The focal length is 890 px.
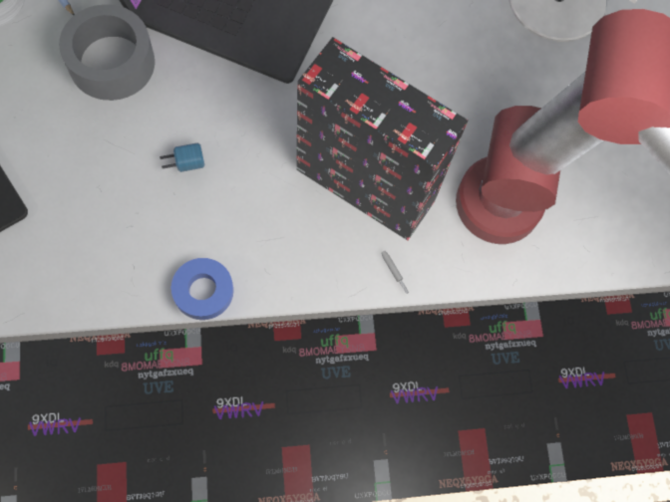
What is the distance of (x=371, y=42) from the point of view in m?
1.159

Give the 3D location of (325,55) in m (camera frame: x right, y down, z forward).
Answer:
(-0.009, -0.198, 0.897)

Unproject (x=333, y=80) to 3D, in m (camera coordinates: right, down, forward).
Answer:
(-0.001, -0.171, 0.888)

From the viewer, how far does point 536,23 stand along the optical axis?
1171mm

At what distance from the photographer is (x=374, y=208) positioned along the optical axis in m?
1.048

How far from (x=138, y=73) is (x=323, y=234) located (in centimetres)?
29.9

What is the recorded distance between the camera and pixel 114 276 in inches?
41.02

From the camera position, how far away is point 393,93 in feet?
2.909

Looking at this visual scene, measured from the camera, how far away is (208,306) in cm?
101.6

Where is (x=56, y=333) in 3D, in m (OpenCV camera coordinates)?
(-0.316, 0.093, 1.020)

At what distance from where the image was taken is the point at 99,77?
3.510ft

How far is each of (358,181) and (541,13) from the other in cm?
38.5

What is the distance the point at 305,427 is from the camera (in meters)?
1.819

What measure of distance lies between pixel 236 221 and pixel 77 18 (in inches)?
12.48

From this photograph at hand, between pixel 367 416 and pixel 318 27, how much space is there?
3.065 feet

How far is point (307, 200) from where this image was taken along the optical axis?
1.083m
